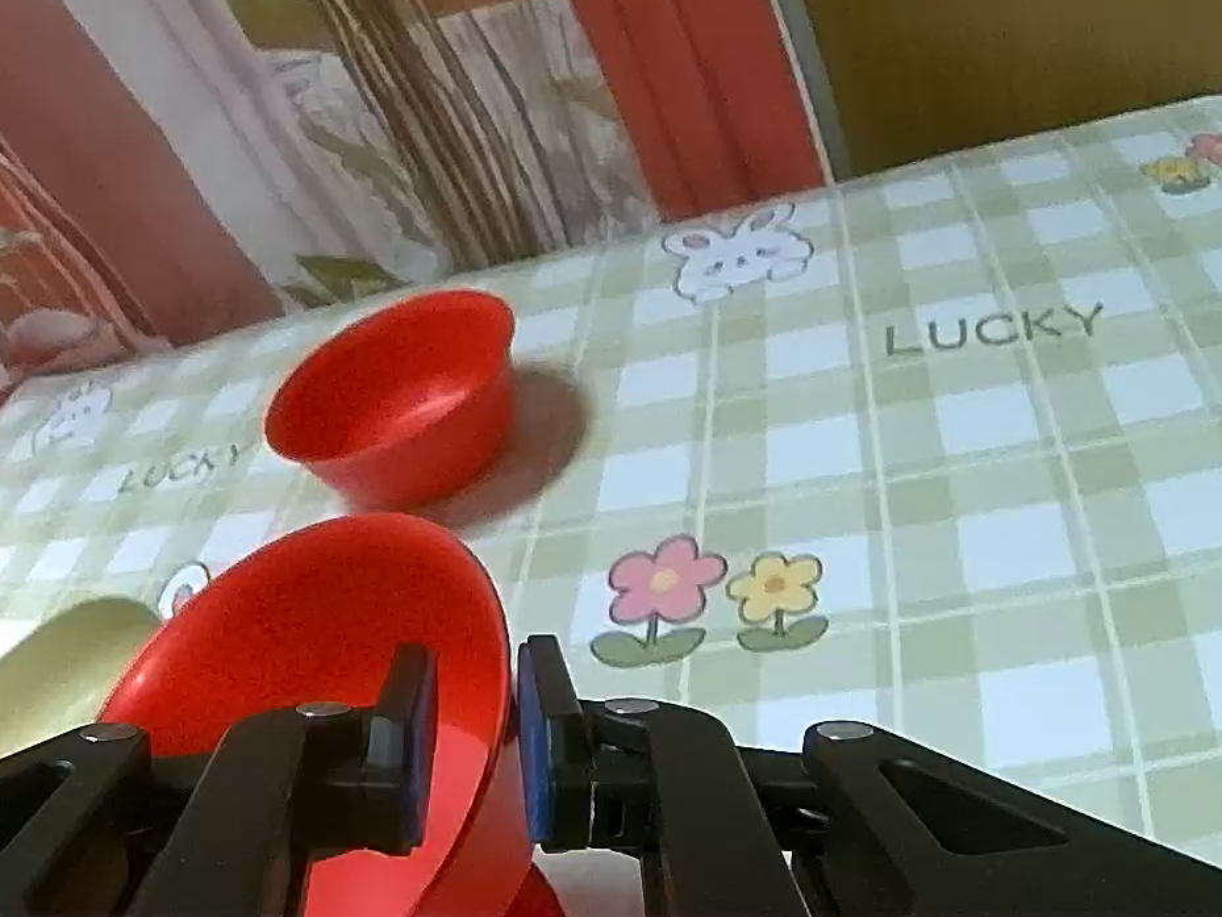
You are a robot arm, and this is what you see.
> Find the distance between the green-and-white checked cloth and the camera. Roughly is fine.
25 cm
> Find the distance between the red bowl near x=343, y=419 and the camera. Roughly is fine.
46 cm
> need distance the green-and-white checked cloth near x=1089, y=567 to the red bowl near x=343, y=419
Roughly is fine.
32 cm
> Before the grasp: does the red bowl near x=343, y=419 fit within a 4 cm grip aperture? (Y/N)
N
